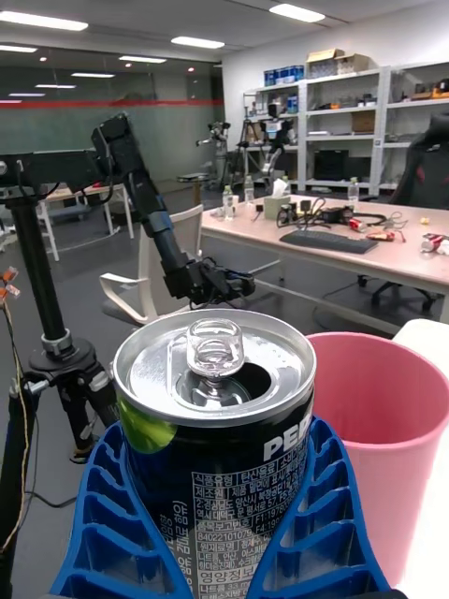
is the spot at (325, 274) further away than 20 ft from cam
Reply YES or NO. NO
is the spot at (326, 298) further away than 4 ft from cam
Reply YES or NO. YES
is the spot at (388, 469) further away than 2 ft from cam
Reply YES or NO. NO
is the spot at (38, 60) further away than 32 ft from cam
Reply YES or NO. NO
is the spot at (89, 88) further away than 9 ft from cam
Reply YES or NO. YES
is the spot at (110, 74) further away than 40 ft from cam
Reply YES or NO. NO
Checking: how far is the spot at (208, 253) from my camera right now? It's about 13.9 ft away.
